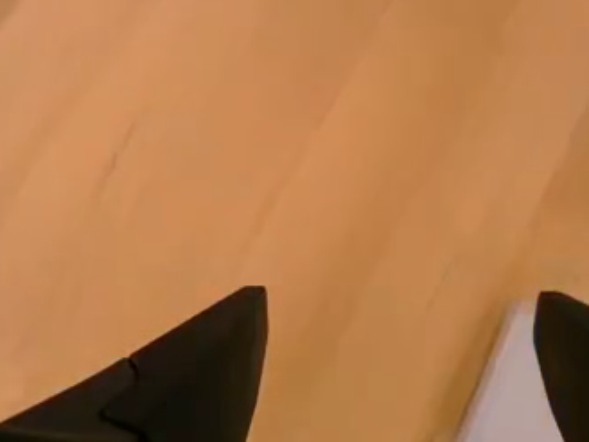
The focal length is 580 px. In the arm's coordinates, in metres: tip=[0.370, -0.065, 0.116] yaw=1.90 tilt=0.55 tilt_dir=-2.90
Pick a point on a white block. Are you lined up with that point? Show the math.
White block: at (519, 412)
Where the gripper would land: (356, 322)
Error right in the picture: about 0.059 m
Error up in the picture: about -0.033 m
Picture right, in the arm's axes = (cos(yaw), sin(yaw)) = (cos(1.90), sin(1.90)) = (-0.323, 0.946)
Picture up, in the arm's axes = (-sin(yaw), cos(yaw)) = (-0.946, -0.323)
Move = error right * picture right + error up * picture up = 0.059 * (-0.323, 0.946) + (-0.033) * (-0.946, -0.323) = (0.012, 0.066) m
New position = tip + move = (0.370, -0.065) + (0.012, 0.066) = (0.382, 0.001) m
Length of the move = sqrt(0.012^2 + 0.066^2) = 0.067 m
Lined up (within 0.02 m)? 0.067 >= 0.02, so no
